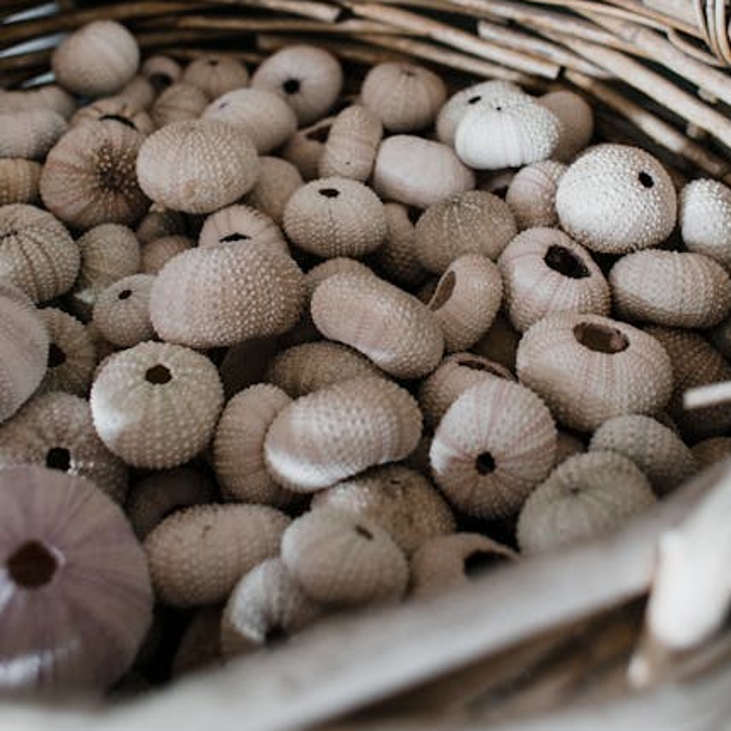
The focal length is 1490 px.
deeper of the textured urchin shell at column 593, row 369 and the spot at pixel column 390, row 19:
the spot at pixel column 390, row 19
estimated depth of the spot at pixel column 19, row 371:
0.395 m
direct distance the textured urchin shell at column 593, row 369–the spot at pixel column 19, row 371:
0.155 m
